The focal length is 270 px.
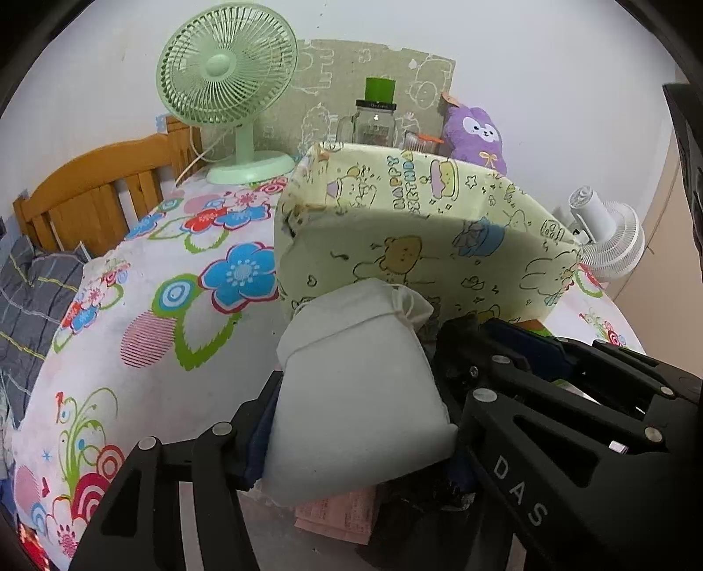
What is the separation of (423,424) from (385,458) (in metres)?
0.01

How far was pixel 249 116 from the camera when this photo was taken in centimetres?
31.2

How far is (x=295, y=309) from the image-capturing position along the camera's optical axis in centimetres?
15.8

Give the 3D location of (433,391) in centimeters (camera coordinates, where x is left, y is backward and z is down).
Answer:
(-2.5, -8.0, 2.6)

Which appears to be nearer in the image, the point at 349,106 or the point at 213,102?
the point at 213,102

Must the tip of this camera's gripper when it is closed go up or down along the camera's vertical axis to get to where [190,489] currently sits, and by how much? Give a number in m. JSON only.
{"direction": "down", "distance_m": 0.066}

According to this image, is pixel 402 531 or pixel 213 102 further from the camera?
pixel 213 102

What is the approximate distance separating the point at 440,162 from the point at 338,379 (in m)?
0.24

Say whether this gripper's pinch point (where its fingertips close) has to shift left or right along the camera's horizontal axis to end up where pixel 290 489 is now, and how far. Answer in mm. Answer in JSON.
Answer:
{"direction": "left", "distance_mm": 19}

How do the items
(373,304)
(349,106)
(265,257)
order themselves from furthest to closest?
(349,106) > (265,257) > (373,304)

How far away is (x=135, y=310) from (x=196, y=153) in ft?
1.51

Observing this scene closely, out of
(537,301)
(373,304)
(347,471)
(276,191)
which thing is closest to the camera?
(347,471)

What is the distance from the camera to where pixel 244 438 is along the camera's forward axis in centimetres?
6.8

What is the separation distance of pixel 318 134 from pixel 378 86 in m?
0.20

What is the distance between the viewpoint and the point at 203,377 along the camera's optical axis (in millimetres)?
156

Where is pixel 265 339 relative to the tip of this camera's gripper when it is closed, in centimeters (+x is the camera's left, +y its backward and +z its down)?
(6.3, -5.3, -1.2)

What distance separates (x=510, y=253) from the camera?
0.13 meters

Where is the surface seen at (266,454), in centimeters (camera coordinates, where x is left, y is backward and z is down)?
(2.8, -7.3, 4.6)

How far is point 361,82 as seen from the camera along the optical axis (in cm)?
42.5

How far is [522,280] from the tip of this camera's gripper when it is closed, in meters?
0.12

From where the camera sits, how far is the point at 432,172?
9.32 inches

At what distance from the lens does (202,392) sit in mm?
149

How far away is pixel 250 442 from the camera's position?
67 millimetres

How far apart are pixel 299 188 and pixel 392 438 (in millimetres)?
134

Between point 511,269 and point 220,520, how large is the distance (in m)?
0.17

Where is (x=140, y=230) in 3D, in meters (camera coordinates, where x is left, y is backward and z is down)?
(0.304, -0.284, -0.109)

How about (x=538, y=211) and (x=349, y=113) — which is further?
(x=349, y=113)
